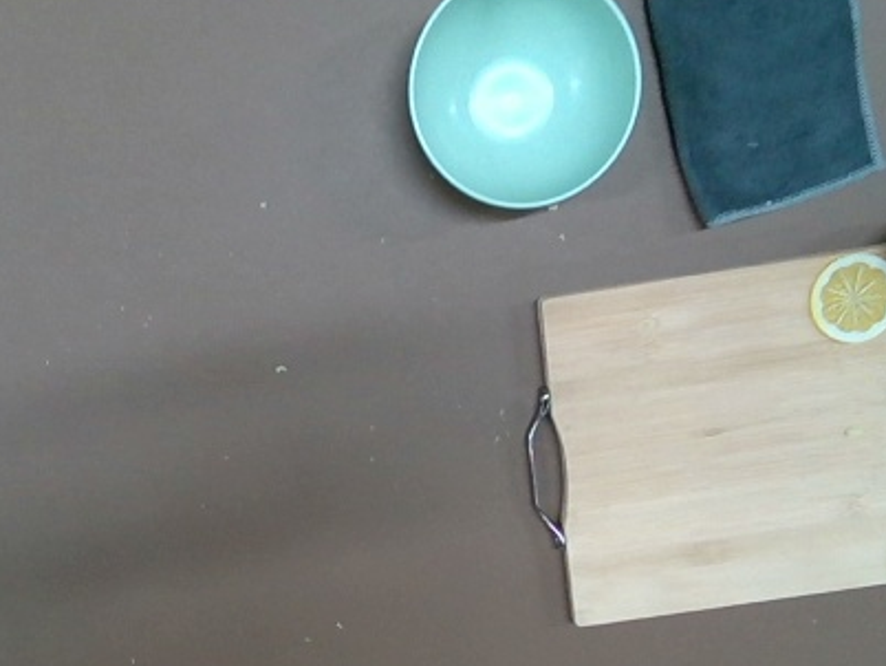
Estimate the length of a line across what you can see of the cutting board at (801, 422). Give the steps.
Physical size ≈ 23.5 cm
Edge pixels: (780, 263), (825, 591)
Size in the image = √((825 − 780)² + (591 − 263)²) = 331 px
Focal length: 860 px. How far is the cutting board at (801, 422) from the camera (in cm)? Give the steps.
Distance from the camera = focal length × physical size / size in the image = 860 × 23.5 / 331 = 61.1 cm
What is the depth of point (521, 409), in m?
0.58
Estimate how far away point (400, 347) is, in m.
0.57
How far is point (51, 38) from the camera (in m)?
0.53
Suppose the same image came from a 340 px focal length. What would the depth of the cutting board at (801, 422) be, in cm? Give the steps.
Distance from the camera = focal length × physical size / size in the image = 340 × 23.5 / 331 = 24.1 cm
